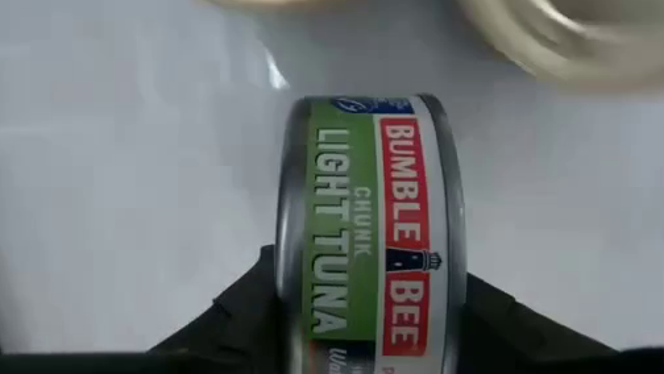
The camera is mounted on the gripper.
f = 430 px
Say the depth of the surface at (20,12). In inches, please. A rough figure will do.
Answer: It's roughly 6in from the lens.
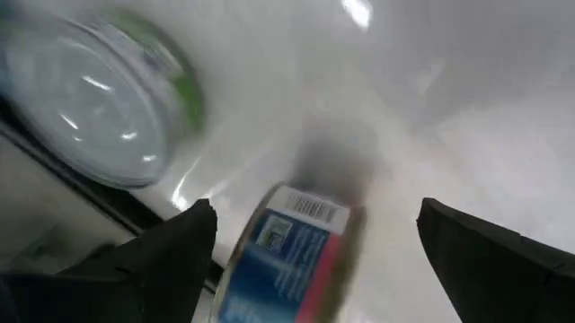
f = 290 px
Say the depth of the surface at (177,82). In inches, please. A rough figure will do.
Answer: It's roughly 5in from the lens.
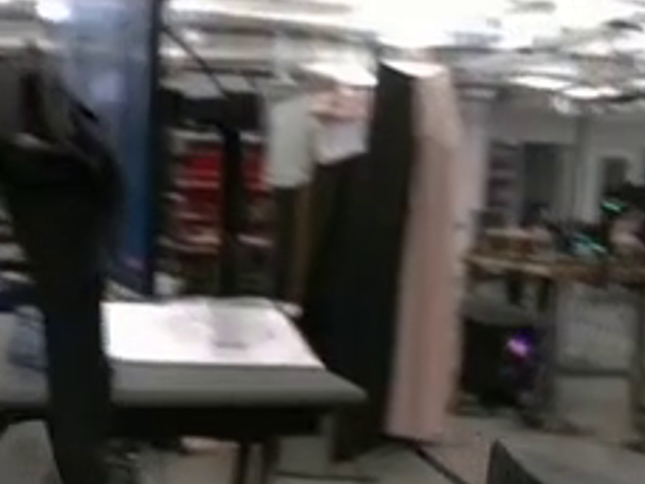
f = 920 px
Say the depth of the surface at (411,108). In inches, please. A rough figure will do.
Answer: It's roughly 141in from the lens.
